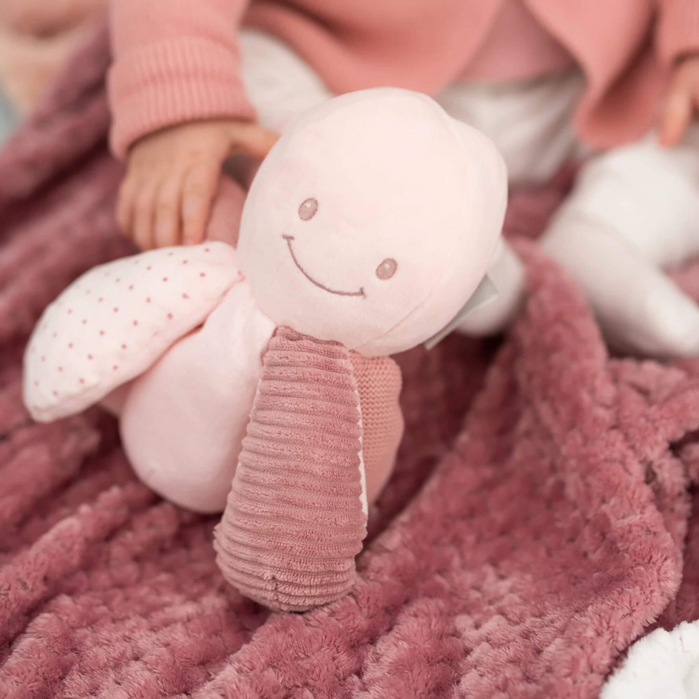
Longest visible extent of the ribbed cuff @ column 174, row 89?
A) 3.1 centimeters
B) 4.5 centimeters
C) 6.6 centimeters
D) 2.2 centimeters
C
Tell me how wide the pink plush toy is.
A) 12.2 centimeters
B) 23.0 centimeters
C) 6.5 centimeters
A
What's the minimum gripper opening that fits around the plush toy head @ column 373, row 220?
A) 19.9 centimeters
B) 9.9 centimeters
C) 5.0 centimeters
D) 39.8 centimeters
B
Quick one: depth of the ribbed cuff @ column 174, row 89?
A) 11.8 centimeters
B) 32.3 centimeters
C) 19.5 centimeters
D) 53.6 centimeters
D
